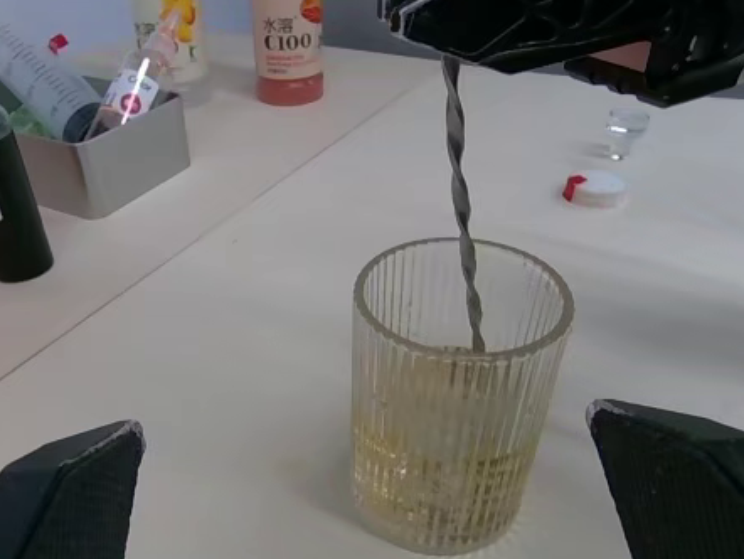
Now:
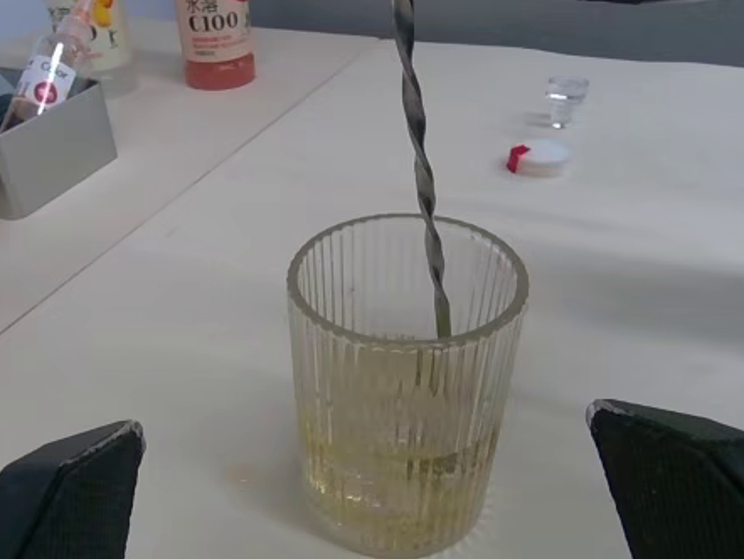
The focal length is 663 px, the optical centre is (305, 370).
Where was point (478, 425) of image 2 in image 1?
[519, 435]
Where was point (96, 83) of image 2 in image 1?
[176, 96]
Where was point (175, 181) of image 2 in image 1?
[244, 191]
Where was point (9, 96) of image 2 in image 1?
[96, 105]
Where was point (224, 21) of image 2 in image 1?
[298, 41]
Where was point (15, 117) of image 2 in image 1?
[101, 124]
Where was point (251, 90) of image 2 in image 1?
[318, 107]
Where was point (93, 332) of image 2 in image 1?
[163, 328]
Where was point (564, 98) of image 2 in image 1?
[624, 131]
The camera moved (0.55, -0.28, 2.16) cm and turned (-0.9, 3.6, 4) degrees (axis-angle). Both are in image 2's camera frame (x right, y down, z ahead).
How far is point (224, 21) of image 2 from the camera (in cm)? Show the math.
Same point in image 1: (298, 41)
Lens distortion: small
With the camera's turn undone = (298, 41) rotated by (0.9, -3.6, -4) degrees = (232, 29)
Parallax in x = 232 - 224 = 8 px, too small to triangulate
Depth by eye ≈ 54.7 cm
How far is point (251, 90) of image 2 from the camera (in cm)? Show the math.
Same point in image 1: (318, 107)
Lens distortion: small
With the camera's turn undone = (318, 107) rotated by (0.9, -3.6, -4) degrees = (257, 96)
Parallax in x = 257 - 251 = 6 px, too small to triangulate
Depth by eye ≈ 57.4 cm
